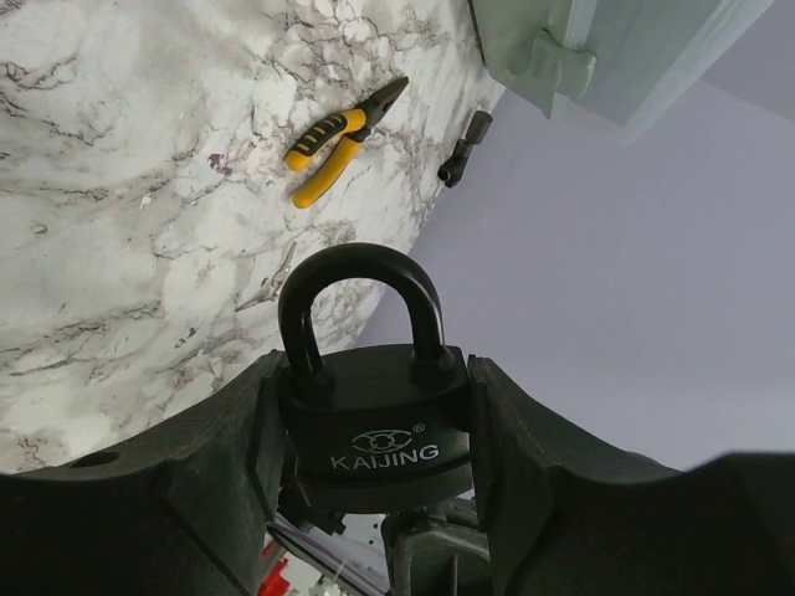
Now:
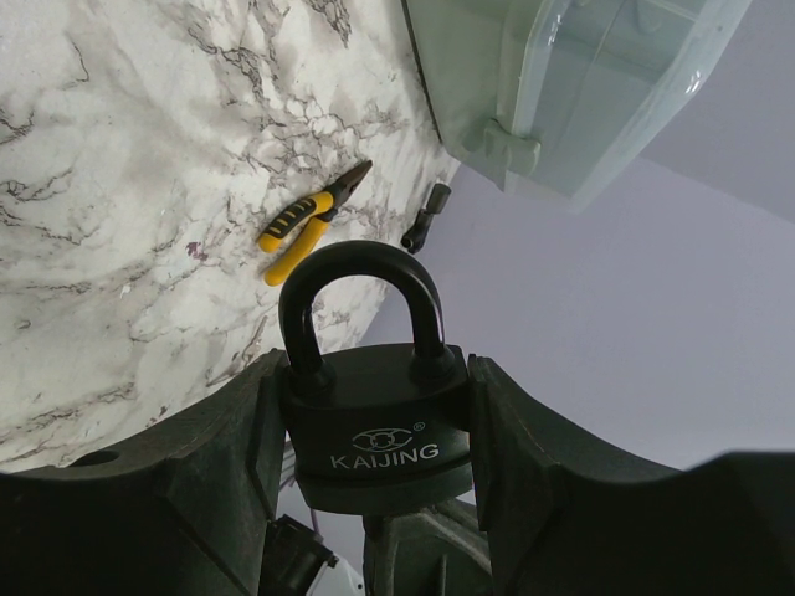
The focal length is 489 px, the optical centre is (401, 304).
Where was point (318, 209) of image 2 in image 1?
[349, 127]
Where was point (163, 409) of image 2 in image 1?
[192, 330]
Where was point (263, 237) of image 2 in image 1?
[291, 155]
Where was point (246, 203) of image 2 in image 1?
[272, 114]
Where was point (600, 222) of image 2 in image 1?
[653, 157]
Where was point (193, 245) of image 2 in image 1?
[215, 157]
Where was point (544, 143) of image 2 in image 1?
[599, 58]
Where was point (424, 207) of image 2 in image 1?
[463, 137]
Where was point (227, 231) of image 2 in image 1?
[252, 145]
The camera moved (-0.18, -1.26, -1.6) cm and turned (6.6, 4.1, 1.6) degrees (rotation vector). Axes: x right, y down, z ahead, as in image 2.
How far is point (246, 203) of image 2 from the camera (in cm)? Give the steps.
Same point in image 1: (272, 114)
Lens distortion: small
Corrected for the turn = (272, 114) rotated by (-6.6, -4.1, -1.6) degrees = (235, 177)
Parallax in y = 177 - 203 = -26 px
Pixels from centre = 177 - 304 = -127 px
Depth = (focal length × move down - pixels from centre × move ahead) / parallax = (489 × (-1.26) - (-127) × (-1.6)) / (-26) = (-616.14 - 203.2) / (-26) = -819.34 / (-26) = 31.5 cm
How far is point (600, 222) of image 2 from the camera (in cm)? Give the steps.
Same point in image 1: (653, 157)
Lens distortion: small
Corrected for the turn = (653, 157) rotated by (-6.6, -4.1, -1.6) degrees = (601, 214)
Parallax in y = 214 - 222 = -8 px, too small to triangulate
Depth ≈ 86.5 cm
